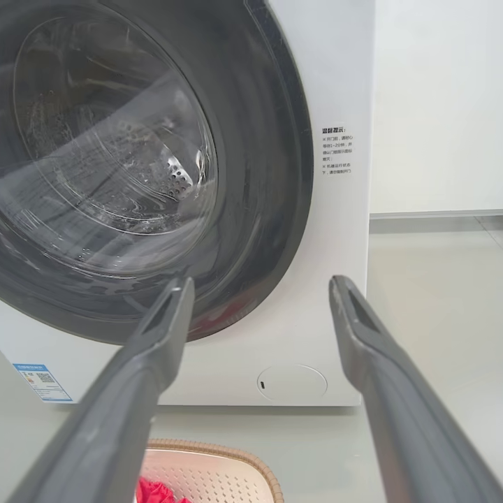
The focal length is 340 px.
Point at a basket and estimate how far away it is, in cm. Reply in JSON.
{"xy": [212, 474], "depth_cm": 45.6}
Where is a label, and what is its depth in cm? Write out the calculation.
Location: (339, 158)
Endpoints: (337, 126), (337, 175)
Apparent size = 175 - 126 = 49 px
Actual size ≈ 4.9 cm
Depth = focal length · actual size / apparent size = 340 · 4.9 / 49 = 34.0 cm
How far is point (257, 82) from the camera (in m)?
0.306
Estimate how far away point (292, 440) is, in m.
0.587
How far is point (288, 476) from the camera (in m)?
0.535
